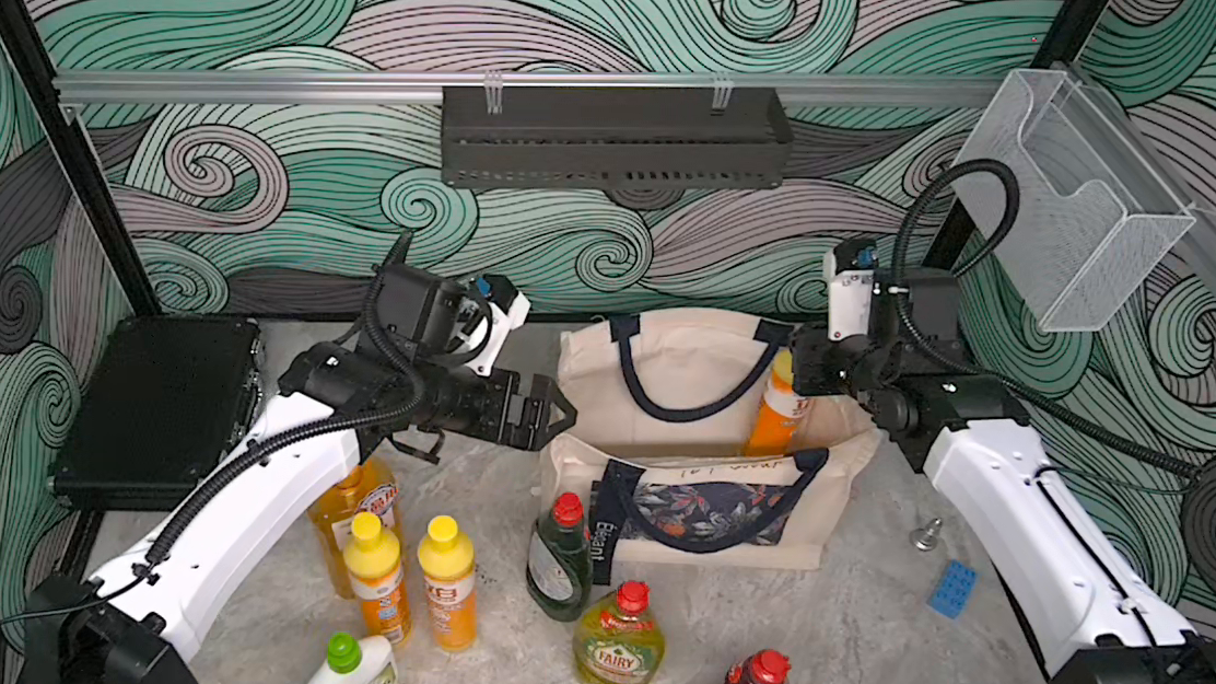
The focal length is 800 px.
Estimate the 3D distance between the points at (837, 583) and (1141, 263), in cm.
45.7
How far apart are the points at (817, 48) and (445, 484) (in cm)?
70.7
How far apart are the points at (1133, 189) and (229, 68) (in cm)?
100.6
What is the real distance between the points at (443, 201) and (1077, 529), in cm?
84.5
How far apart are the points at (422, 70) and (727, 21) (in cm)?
36.5
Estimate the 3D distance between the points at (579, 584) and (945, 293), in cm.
45.0
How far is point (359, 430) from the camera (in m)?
0.55
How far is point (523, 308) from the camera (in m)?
0.73
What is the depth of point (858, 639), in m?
0.91
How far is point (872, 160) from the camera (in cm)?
107.3
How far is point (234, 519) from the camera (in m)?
0.49
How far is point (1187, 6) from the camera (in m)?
0.78
